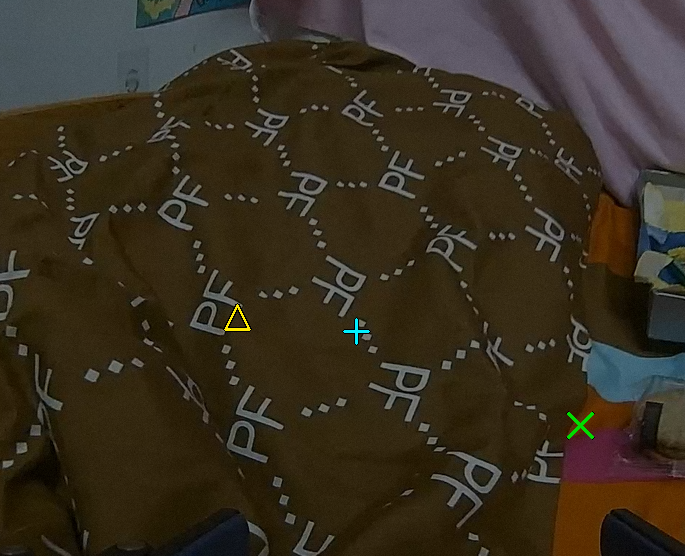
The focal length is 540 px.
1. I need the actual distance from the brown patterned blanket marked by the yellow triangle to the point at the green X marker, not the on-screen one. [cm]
Approx. 19.7 cm.
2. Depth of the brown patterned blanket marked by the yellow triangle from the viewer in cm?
Approx. 27.9 cm.
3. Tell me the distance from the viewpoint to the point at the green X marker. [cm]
Approx. 27.6 cm.
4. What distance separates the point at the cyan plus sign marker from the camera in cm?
Approx. 29.2 cm.
